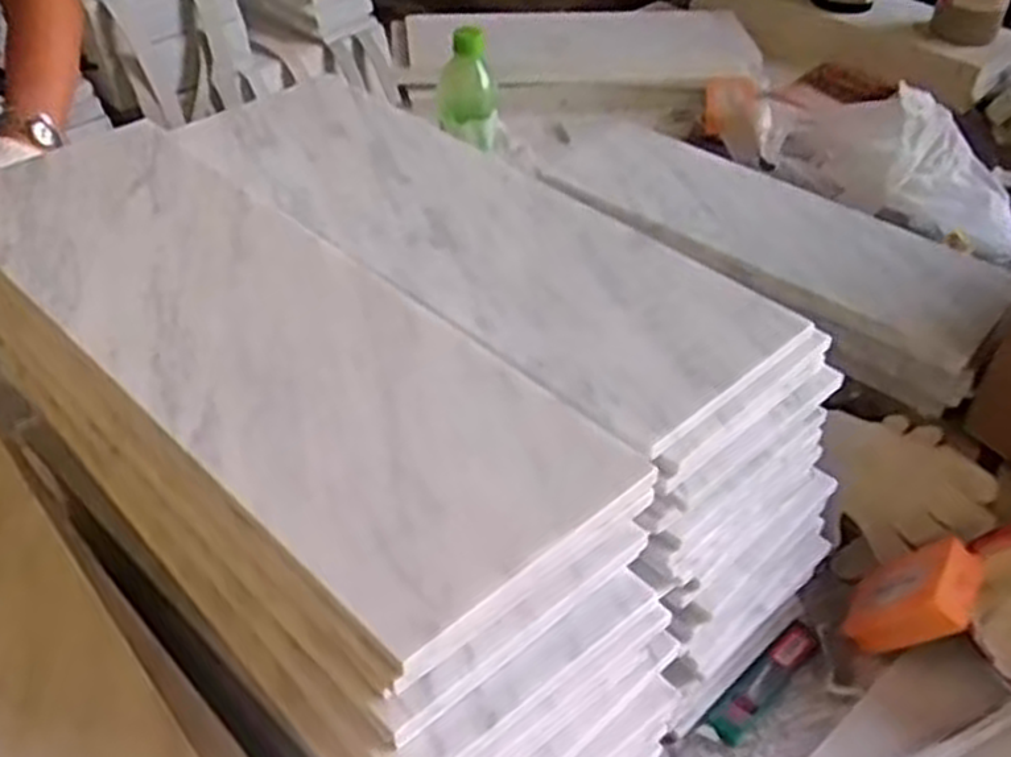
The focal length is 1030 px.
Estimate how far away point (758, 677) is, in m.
0.708
